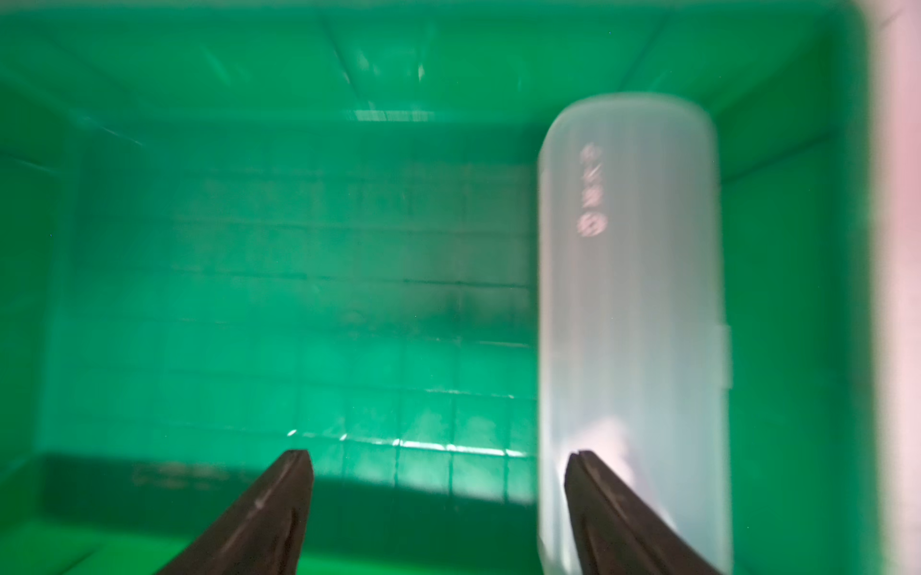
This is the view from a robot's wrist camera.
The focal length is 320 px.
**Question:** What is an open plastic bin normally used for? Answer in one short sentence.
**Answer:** It is used for storing or carrying things.

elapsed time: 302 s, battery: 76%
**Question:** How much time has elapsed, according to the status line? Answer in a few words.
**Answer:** 302 seconds

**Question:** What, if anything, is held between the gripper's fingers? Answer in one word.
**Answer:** Nothing

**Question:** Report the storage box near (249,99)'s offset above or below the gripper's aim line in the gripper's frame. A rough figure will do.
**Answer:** 4 inches up

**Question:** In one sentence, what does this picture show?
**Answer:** A blurry view down into a green plastic bin with a long, translucent whitish case along its right side and two dark gripper fingers at the bottom edge.

